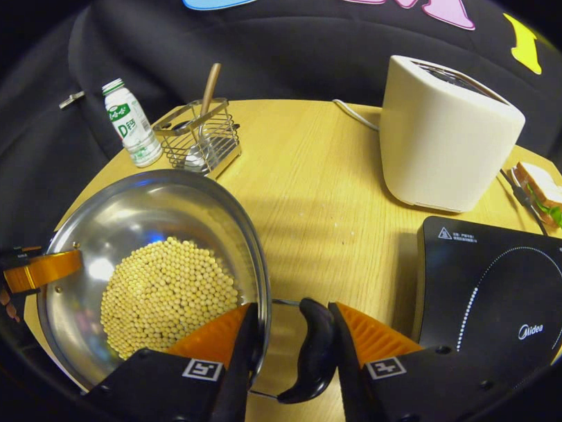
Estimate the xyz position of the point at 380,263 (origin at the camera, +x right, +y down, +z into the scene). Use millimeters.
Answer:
(98, 59, 202)

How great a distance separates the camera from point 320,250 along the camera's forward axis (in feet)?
0.727

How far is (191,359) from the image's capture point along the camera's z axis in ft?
0.217

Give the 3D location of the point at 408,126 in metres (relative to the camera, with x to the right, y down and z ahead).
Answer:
(0.123, -0.093, 0.179)

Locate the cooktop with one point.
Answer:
(491, 289)

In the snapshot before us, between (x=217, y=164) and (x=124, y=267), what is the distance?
0.652 ft

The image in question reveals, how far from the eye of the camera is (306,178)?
297mm

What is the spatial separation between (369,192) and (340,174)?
5.1 centimetres

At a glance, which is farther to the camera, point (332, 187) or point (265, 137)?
point (265, 137)

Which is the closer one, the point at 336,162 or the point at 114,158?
the point at 336,162

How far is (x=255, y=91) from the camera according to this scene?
578mm

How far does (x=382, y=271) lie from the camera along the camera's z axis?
7.71 inches

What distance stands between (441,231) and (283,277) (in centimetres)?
15.5

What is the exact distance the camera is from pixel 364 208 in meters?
0.251

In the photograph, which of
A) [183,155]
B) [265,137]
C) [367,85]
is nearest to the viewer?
[183,155]

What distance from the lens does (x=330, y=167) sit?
1.009ft

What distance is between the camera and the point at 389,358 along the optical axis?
6.2 cm

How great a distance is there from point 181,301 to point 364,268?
0.590 feet
